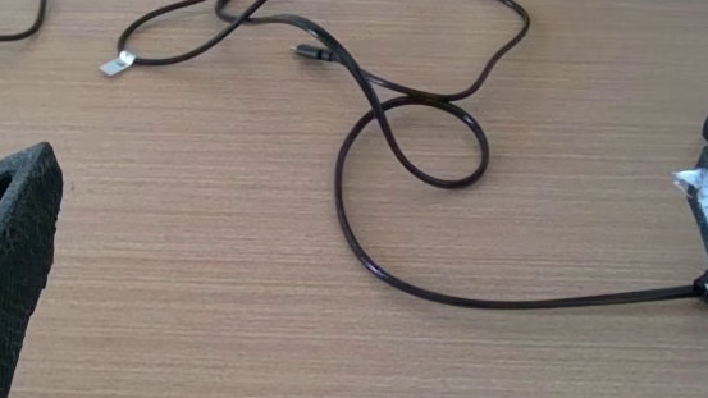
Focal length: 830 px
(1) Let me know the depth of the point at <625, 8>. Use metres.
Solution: It's 0.492 metres away.
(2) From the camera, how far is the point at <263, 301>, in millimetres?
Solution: Maybe 342 millimetres.
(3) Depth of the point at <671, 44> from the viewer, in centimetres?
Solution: Depth: 47.1 centimetres.
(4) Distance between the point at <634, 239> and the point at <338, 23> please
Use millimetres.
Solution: 203 millimetres
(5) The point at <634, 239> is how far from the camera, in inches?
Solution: It's 14.7 inches away.
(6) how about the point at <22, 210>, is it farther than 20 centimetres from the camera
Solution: No.
